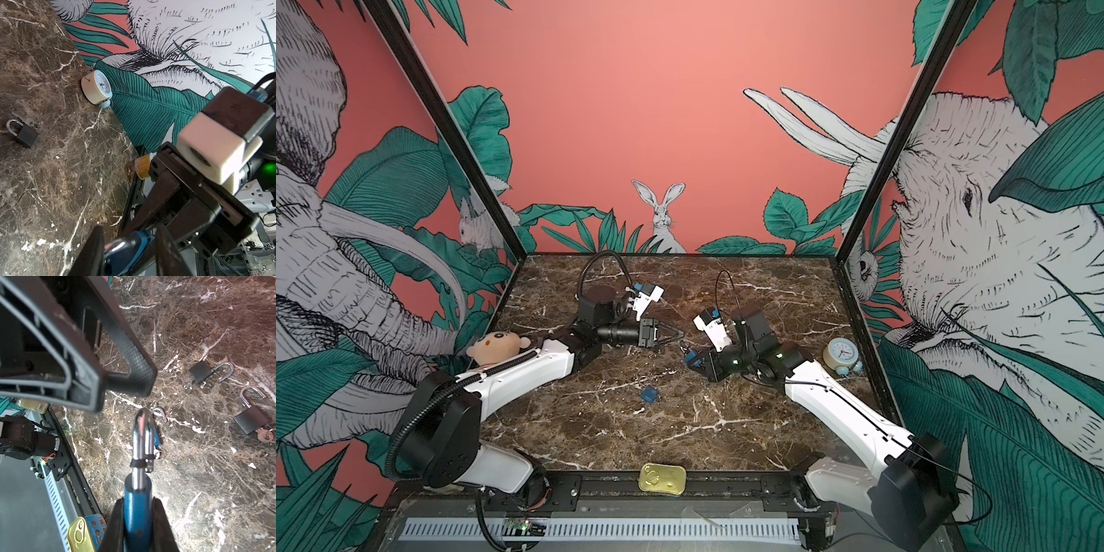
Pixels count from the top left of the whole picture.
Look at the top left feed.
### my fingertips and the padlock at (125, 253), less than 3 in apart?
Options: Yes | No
Yes

